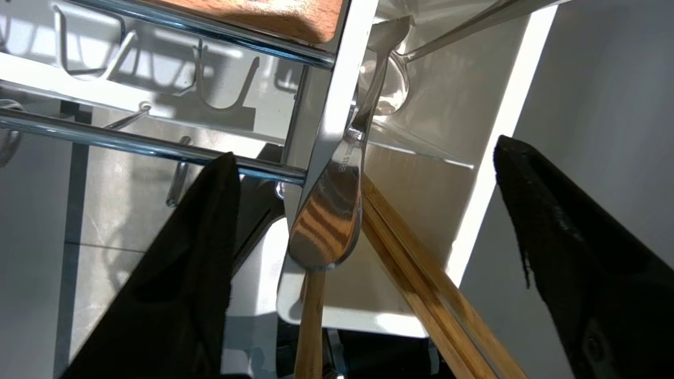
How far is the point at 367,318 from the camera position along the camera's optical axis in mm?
185

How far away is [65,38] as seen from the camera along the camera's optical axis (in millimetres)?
213

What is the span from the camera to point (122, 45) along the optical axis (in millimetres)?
218

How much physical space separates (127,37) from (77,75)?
34mm

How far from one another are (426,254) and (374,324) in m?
0.038

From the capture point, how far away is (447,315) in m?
0.169

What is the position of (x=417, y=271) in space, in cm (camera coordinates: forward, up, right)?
(19.0, -3.6, 3.6)

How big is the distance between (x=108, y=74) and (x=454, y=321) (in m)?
0.205

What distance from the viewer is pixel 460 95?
18.1 cm

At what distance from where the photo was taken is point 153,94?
225 millimetres

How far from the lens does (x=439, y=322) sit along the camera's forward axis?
0.170m

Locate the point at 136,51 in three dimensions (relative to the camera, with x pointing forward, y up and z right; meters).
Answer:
(0.224, 0.073, -0.105)

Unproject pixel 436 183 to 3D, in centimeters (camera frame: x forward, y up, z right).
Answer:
(19.3, 0.3, 4.5)

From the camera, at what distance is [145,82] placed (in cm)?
22.8

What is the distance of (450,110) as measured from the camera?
0.188m

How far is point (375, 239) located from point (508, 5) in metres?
0.120
